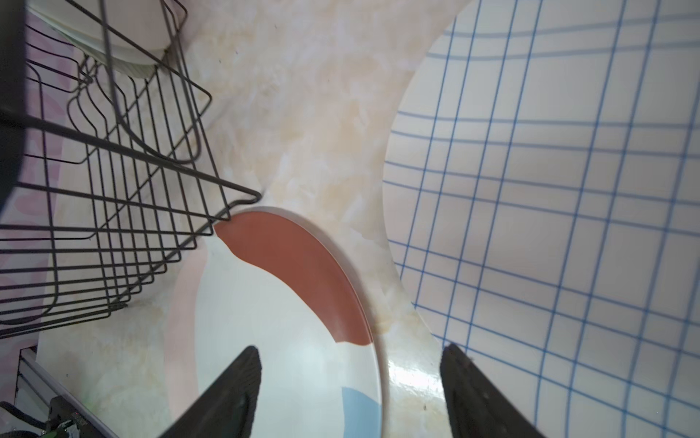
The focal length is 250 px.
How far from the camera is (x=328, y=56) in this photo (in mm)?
207

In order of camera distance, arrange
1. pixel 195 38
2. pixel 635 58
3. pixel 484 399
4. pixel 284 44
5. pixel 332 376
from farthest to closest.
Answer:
pixel 195 38, pixel 284 44, pixel 332 376, pixel 635 58, pixel 484 399

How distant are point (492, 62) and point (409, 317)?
0.512 ft

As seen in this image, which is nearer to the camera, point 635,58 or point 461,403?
point 461,403

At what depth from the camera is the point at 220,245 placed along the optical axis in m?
0.25

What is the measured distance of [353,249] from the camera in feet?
0.60

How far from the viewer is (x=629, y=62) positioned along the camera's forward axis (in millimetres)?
119

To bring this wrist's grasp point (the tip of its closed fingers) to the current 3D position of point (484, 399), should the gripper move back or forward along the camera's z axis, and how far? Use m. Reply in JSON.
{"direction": "back", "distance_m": 0.030}

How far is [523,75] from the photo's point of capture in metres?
0.14

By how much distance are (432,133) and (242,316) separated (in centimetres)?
21.8

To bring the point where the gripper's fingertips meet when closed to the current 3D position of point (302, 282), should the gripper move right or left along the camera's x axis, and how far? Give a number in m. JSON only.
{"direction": "left", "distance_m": 0.036}

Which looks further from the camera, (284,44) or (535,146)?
(284,44)

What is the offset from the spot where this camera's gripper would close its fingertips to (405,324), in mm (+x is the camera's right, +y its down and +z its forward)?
(39, 14, 69)

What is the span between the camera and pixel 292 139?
0.22 metres

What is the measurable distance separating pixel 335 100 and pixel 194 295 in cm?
23.9

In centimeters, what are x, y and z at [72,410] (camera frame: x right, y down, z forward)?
(-42.1, 27.1, 37.3)

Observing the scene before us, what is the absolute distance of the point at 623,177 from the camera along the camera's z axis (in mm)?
117

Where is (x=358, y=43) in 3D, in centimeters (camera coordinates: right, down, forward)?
(0.9, -13.1, 19.5)

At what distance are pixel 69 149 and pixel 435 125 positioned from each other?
68.1 centimetres

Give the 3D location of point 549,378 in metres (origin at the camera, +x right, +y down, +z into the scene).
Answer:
(0.103, 0.075, 0.124)

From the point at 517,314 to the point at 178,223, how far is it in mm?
335

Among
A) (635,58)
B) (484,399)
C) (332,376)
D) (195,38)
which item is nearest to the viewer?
(484,399)

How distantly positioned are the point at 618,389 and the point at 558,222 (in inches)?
2.96

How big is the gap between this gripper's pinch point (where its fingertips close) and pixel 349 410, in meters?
0.11

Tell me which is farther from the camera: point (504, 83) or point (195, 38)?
point (195, 38)

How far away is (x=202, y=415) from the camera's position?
6.4 centimetres

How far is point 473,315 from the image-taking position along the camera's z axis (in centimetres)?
14.2
